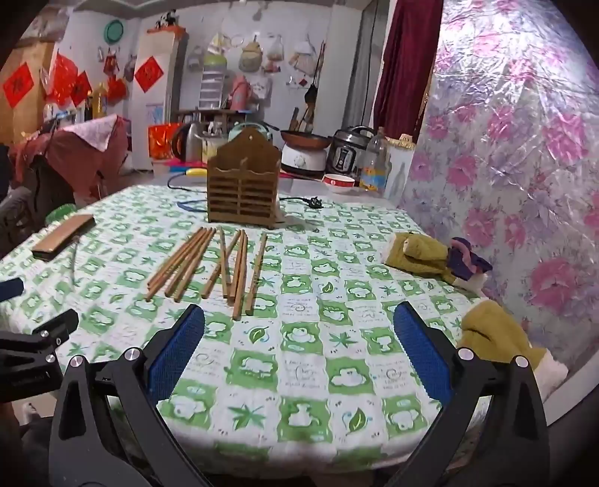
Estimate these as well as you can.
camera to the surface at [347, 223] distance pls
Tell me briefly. Close to 55.9 centimeters.
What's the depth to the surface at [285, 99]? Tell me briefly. Around 222.5 centimeters.
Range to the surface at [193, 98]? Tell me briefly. Depth: 212.9 centimeters.
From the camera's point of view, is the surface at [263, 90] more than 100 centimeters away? yep
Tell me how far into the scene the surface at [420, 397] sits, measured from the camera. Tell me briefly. Somewhere near 16.5 centimeters.
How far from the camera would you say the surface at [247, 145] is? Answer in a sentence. That's 45.6 centimeters.
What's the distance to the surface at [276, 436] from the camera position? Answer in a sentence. The depth is 12.7 centimeters.
